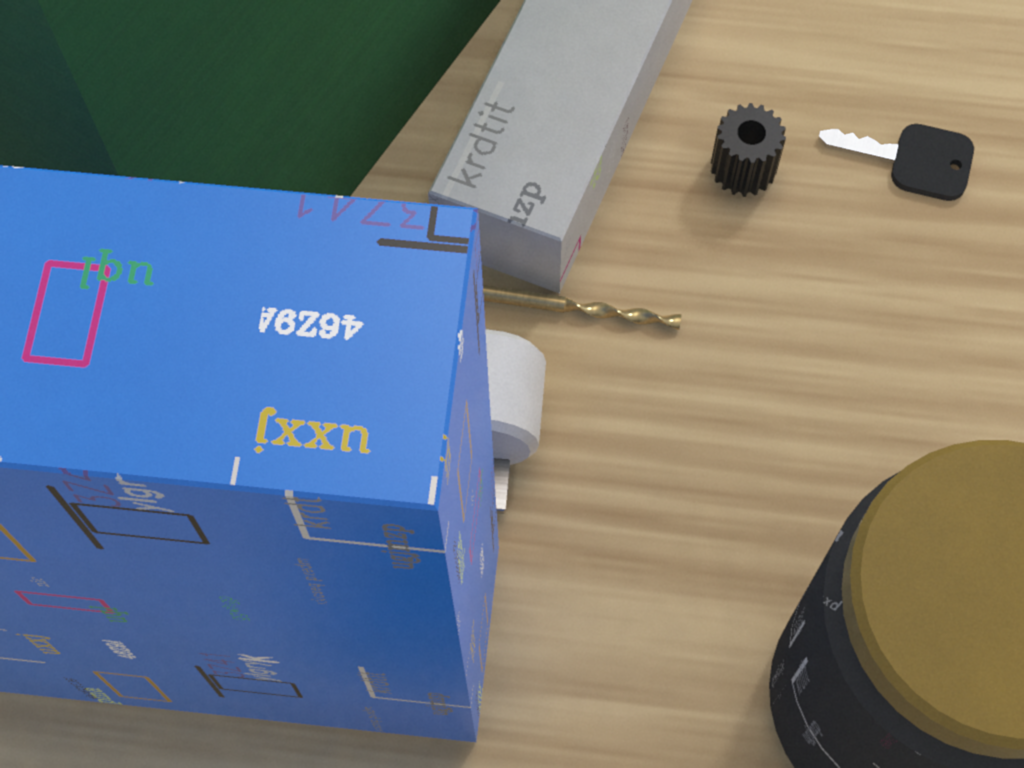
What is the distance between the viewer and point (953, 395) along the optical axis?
51.8cm

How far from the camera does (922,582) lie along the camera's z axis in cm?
36.8

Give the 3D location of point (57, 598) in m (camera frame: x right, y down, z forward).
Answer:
(-0.102, 0.048, 0.368)

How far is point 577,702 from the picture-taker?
48.1 centimetres

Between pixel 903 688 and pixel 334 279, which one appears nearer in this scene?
pixel 334 279

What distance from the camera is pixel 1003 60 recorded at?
56.6 centimetres

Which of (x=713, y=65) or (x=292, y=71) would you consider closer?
(x=292, y=71)

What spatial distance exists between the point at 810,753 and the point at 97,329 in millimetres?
241

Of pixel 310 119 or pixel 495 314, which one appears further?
pixel 495 314

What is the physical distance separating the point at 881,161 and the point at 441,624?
27.3cm

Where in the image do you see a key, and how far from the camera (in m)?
(916, 158), 0.547 m

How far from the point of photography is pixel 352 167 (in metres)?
0.54

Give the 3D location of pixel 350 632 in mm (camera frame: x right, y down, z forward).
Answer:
(-36, 56, 368)

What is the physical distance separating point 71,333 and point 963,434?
312 mm

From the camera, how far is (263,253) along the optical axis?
29.9 cm

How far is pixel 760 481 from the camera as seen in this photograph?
19.96 inches

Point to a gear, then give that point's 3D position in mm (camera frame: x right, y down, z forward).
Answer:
[747,149], at (76, -75, 527)

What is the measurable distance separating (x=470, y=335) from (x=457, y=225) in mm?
24

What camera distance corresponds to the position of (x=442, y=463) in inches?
11.15
